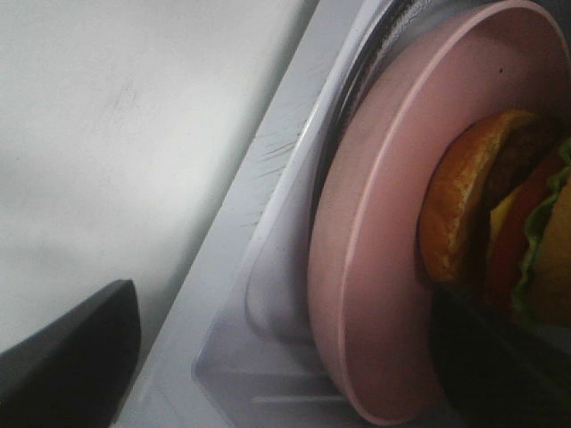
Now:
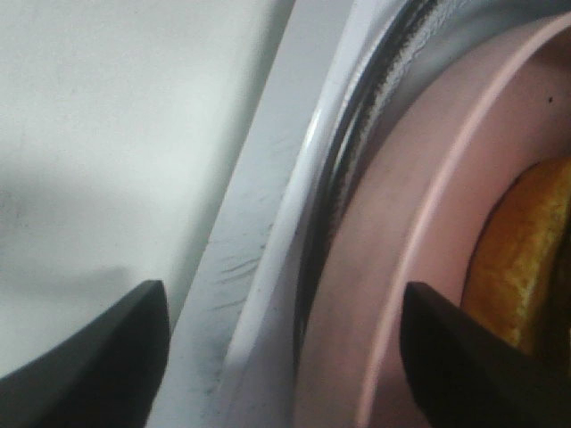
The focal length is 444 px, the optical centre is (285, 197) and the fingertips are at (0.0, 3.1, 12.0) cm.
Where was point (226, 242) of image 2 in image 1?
[269, 135]
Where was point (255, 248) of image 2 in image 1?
[293, 136]
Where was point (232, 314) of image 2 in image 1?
[274, 177]
